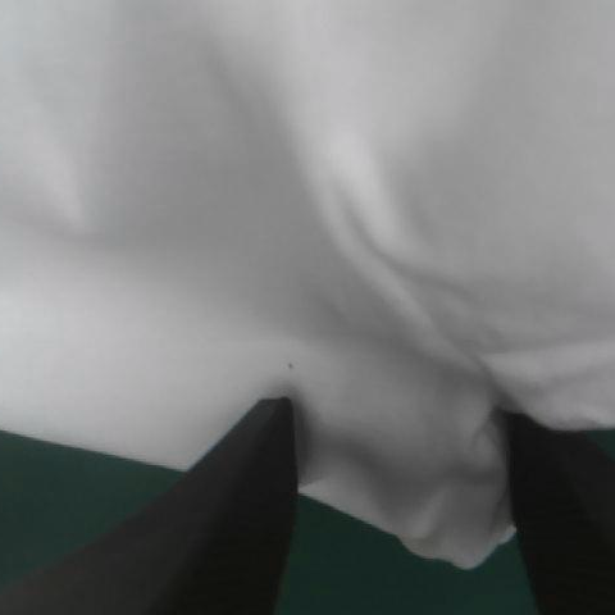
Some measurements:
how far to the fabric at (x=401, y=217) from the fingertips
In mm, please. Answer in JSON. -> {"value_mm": 44}
